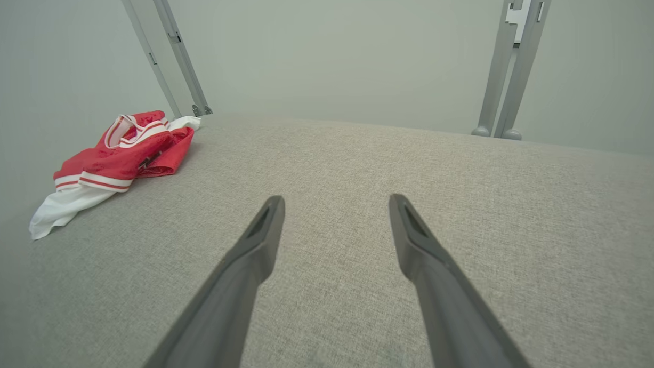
Prompt: how far away is the garment at x=114, y=161 from the camera in this shot
a: 0.327 meters
b: 0.995 meters
c: 0.570 meters
d: 1.736 meters
Response: a: 0.327 meters

Prompt: what depth is point x=488, y=40 at
a: 0.537 meters
b: 0.251 meters
Response: a: 0.537 meters

Prompt: Range to point x=448, y=224?
a: 0.230 meters
b: 0.126 meters
c: 0.069 meters
d: 0.038 meters
Response: a: 0.230 meters

Prompt: From this vantage point, how far off is point x=397, y=102?
a: 1.276 meters
b: 2.319 meters
c: 0.702 meters
d: 0.386 meters
Response: c: 0.702 meters

Prompt: closer to camera: point x=129, y=361 or point x=81, y=211?
a: point x=81, y=211
b: point x=129, y=361
Response: b: point x=129, y=361

Prompt: Does point x=144, y=306 fall at a range of less than 0.3 meters from the camera?
a: Yes
b: No
Response: a: Yes

Prompt: How far from the camera would you say point x=126, y=178 is?
a: 0.586 meters
b: 0.336 meters
Response: b: 0.336 meters

